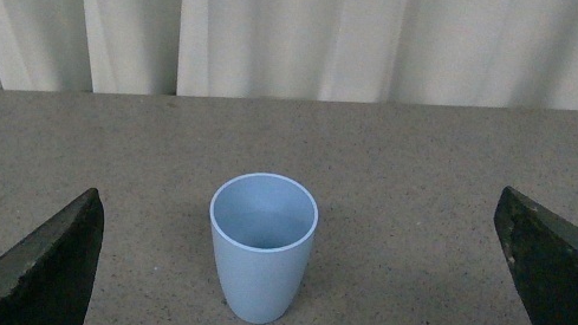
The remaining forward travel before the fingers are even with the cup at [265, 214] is 215 millimetres.
